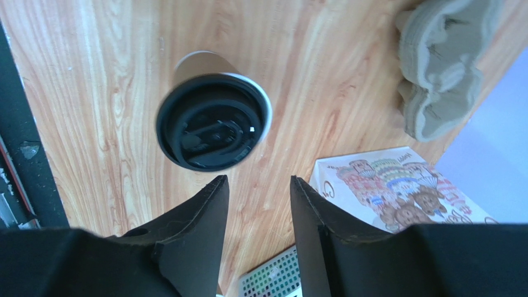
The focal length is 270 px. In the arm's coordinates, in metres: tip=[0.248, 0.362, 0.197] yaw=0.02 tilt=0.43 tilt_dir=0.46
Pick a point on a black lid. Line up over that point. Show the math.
Black lid: at (209, 124)
Where the gripper would land: (224, 116)
Error right in the picture ≈ -0.012 m
Error up in the picture ≈ -0.005 m
Picture right, in the arm's axes = (cos(yaw), sin(yaw)) = (cos(0.02), sin(0.02)) = (1.000, 0.020)
Picture up, in the arm's axes = (-sin(yaw), cos(yaw)) = (-0.020, 1.000)
Move = error right × picture right + error up × picture up = -0.012 × (1.000, 0.020) + (-0.005) × (-0.020, 1.000) = (-0.012, -0.005) m
Target = tip + move = (0.248, 0.362) + (-0.012, -0.005) = (0.236, 0.357) m
Distance to move = √((-0.012)² + (-0.005)²) = 0.013 m
Lined up before the move (within 0.02 m)? 0.013 < 0.02, so yes
